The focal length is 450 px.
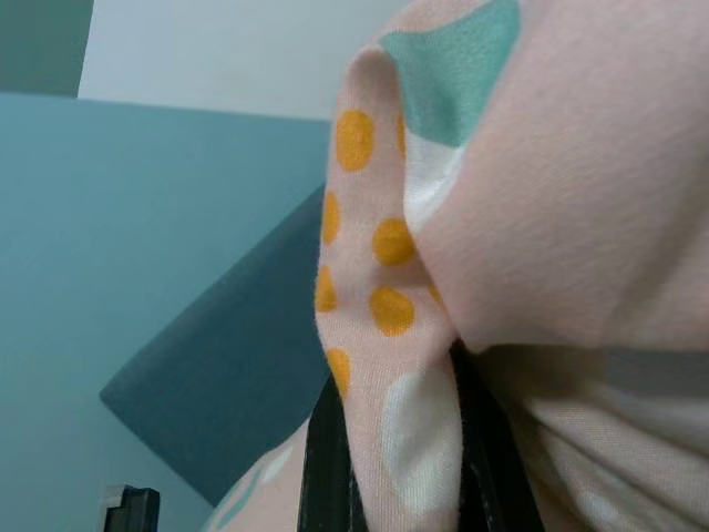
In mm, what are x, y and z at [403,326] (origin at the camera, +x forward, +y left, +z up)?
(66, -7, -10)

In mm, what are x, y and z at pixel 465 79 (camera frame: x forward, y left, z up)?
(63, -15, 25)

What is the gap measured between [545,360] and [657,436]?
0.019m

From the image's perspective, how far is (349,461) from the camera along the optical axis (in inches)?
2.59

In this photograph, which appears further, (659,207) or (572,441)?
(572,441)

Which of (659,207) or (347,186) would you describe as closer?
(659,207)

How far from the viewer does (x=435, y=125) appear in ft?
0.203

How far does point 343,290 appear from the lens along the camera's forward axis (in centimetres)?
6.9

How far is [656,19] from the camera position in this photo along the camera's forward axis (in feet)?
0.167

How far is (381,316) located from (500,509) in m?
0.032

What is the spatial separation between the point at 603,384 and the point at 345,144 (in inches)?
2.16

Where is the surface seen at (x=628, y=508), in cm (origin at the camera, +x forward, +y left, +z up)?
(7.4, -4.5, -4.2)

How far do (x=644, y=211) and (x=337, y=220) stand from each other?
0.132 feet

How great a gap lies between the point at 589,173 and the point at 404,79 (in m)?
0.029

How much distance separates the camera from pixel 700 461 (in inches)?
2.58

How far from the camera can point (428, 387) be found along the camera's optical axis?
0.064 m

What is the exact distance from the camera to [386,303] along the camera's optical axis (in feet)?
0.219

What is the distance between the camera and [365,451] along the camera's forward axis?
6.2 centimetres

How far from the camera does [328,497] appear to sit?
0.063m

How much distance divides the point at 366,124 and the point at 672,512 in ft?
0.254
